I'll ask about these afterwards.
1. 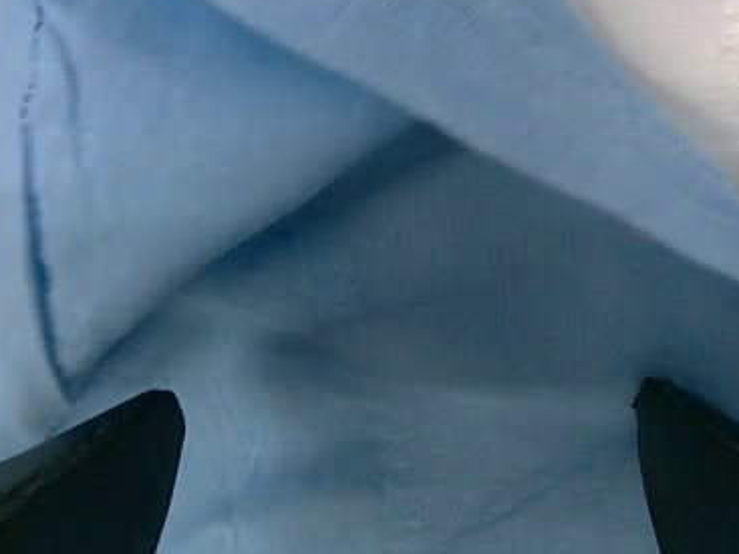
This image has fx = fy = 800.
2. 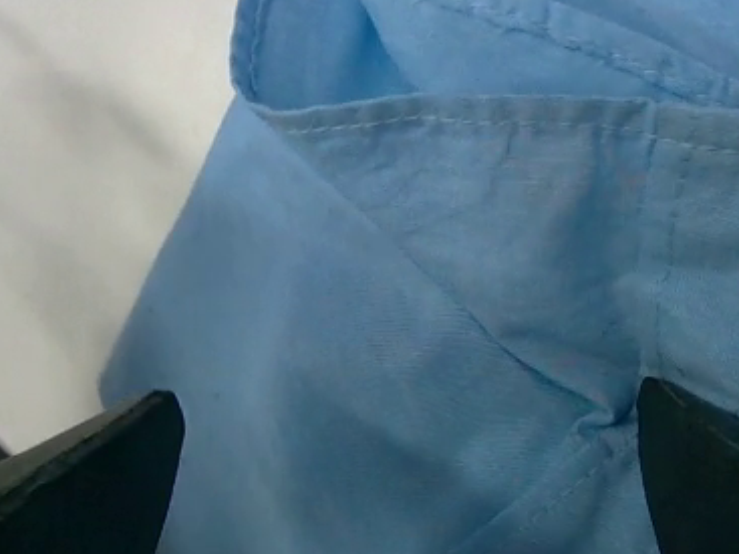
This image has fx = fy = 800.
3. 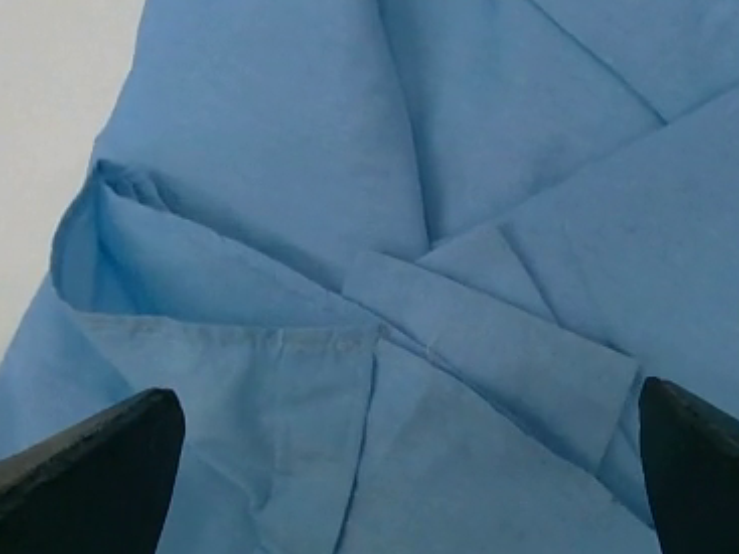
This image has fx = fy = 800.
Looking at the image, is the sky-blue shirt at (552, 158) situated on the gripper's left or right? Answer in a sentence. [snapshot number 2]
Horizontally, the sky-blue shirt at (552, 158) is offset from the gripper to the right.
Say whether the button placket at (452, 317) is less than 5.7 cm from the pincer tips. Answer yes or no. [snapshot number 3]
no
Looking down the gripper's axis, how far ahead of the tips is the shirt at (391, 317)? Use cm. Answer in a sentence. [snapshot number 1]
The forward distance from the fingertips along the approach axis to the shirt at (391, 317) is 1.5 cm.
